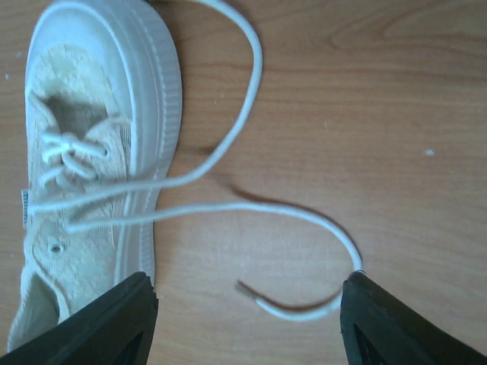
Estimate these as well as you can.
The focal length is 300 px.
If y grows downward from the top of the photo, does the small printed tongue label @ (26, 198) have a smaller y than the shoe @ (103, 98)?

no

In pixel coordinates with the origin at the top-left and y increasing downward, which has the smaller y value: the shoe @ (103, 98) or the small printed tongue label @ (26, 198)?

the shoe

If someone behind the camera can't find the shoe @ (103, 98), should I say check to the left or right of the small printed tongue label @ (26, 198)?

right

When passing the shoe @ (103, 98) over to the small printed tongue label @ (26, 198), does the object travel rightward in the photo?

no

